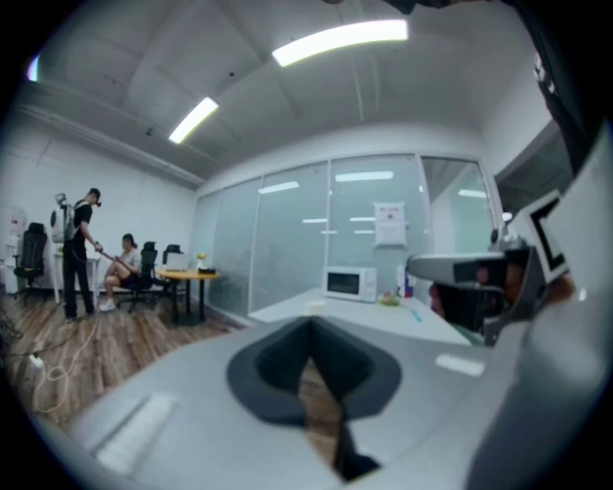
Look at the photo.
far object the point at (244, 210) vs the point at (206, 206) = The point at (206, 206).
camera depth of the point at (364, 237) = 1.43 meters.
dist the point at (282, 185) to the point at (364, 237) = 1.32 meters.
the point at (223, 155) depth (from camera) = 2.70 meters.
